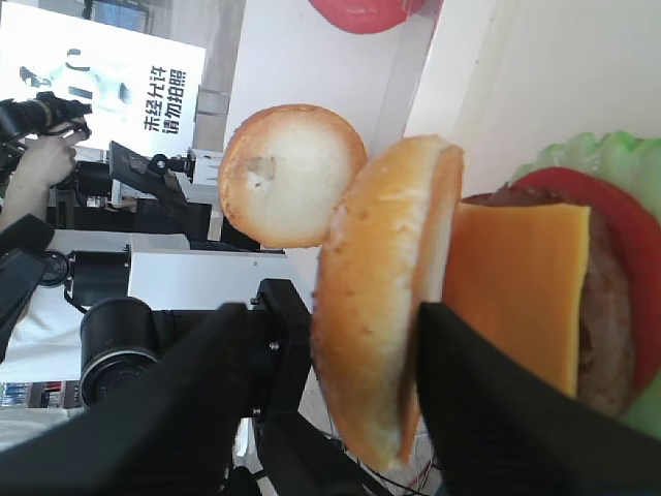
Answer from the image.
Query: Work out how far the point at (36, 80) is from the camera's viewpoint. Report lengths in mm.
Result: 2401 mm
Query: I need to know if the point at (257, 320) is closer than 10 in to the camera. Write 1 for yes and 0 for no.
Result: 0
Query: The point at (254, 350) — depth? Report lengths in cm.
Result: 44.1 cm
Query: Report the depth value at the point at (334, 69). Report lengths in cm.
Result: 40.1 cm
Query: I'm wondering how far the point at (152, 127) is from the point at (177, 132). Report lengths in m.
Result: 0.125 m
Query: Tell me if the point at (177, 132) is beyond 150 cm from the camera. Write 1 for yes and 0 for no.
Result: 1
